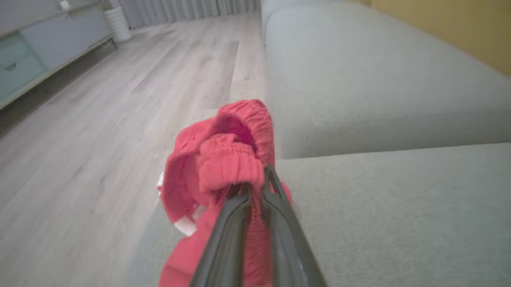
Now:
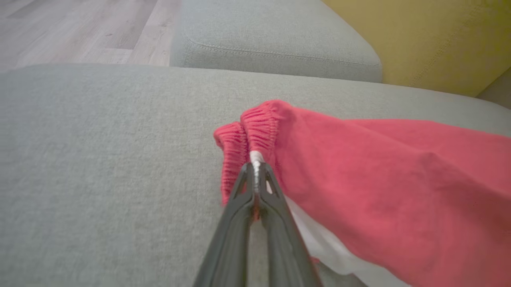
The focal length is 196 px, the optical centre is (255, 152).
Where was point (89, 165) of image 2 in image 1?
out of view
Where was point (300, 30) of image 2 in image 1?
[425, 83]
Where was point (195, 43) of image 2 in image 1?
[318, 119]
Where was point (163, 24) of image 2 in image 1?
[246, 78]
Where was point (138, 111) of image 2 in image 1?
[339, 246]
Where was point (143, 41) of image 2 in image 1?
[233, 98]
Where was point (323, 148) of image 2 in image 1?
out of view
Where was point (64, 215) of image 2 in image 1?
out of view
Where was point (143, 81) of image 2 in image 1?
[318, 197]
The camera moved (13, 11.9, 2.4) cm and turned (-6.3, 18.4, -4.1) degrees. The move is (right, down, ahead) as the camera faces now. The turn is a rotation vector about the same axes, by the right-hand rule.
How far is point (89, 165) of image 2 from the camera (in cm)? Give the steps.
Match in image 1: out of view, so can't triangulate
Depth ≈ 15.1 cm
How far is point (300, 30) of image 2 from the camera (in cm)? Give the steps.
Match in image 1: (425, 83)
Lens distortion: too large to triangulate
Depth ≈ 47.1 cm
